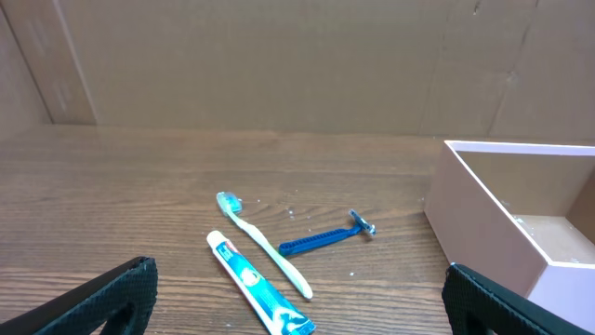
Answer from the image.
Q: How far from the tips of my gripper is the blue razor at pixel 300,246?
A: About 23.5 cm
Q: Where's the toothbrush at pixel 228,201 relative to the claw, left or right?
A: Left
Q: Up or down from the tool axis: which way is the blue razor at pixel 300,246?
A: Down
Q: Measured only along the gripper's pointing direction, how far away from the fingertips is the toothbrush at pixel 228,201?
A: About 25.7 cm
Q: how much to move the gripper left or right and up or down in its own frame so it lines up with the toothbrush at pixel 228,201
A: Left 9.0 cm; down 13.5 cm
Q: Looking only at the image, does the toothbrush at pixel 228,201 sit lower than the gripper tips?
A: No
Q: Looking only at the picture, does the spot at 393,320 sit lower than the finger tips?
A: Yes
